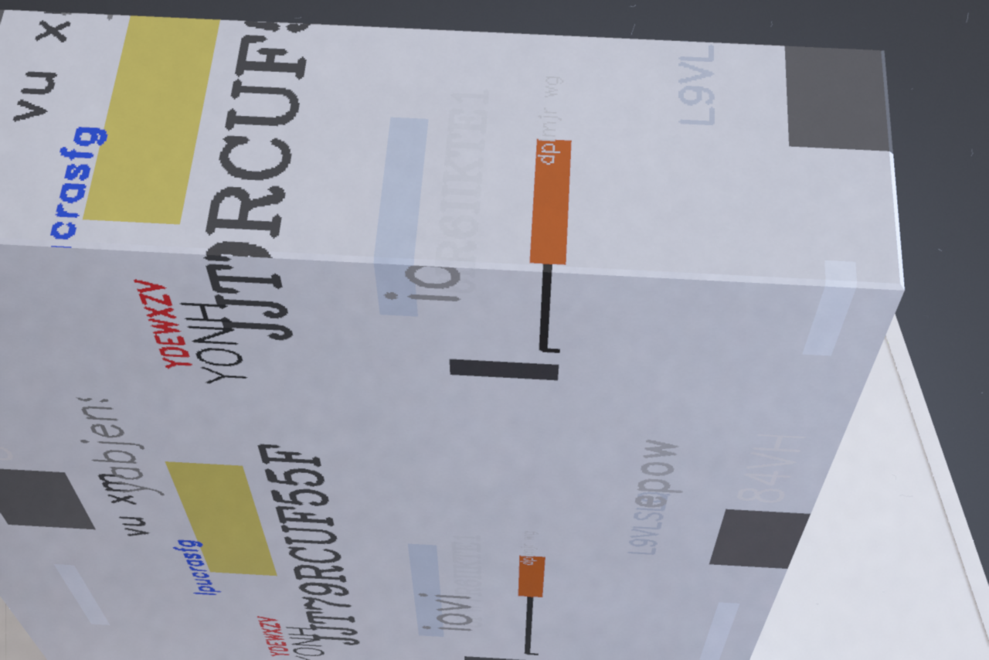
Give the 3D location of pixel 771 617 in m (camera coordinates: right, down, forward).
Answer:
(0.095, 0.099, 0.542)

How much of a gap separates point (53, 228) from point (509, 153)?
8.0 cm

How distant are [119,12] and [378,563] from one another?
0.87 meters

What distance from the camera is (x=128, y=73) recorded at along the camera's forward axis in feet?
0.94

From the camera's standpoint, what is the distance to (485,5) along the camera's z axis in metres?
1.17

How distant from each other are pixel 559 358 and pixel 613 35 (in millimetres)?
893

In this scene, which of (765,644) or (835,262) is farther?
(765,644)

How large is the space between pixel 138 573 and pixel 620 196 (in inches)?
7.38

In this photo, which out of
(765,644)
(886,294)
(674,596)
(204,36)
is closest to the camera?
(886,294)

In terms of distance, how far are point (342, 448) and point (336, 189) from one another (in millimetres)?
74

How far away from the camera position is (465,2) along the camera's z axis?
1.17 meters

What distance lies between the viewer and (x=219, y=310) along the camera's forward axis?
28.4 centimetres

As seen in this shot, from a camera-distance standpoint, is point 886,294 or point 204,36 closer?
point 886,294

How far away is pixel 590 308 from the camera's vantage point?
276 mm

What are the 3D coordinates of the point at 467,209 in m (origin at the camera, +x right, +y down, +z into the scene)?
(-0.005, -0.021, 0.273)

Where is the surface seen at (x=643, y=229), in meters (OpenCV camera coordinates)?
(0.025, -0.017, 0.270)

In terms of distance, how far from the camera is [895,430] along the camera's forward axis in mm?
579

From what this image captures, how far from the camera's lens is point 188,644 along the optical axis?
444 millimetres

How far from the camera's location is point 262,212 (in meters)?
0.27

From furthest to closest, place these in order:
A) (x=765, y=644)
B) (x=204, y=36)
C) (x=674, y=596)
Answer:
(x=765, y=644)
(x=674, y=596)
(x=204, y=36)

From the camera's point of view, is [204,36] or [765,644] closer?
[204,36]

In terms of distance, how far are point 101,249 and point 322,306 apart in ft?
0.13

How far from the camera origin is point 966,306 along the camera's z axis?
3.395ft
